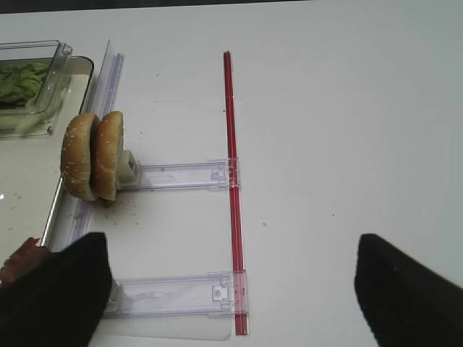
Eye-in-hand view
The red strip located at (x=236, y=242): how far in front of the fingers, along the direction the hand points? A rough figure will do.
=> 0.21m
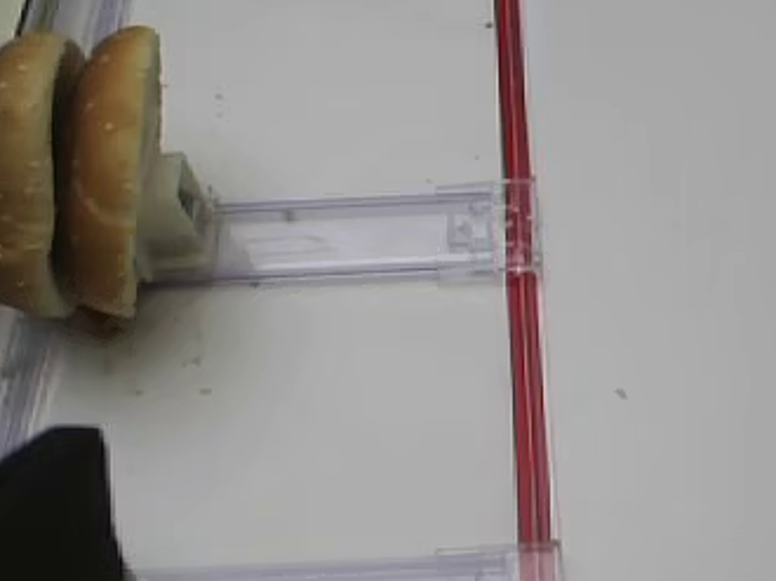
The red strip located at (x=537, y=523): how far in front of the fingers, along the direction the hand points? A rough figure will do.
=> 0.19m
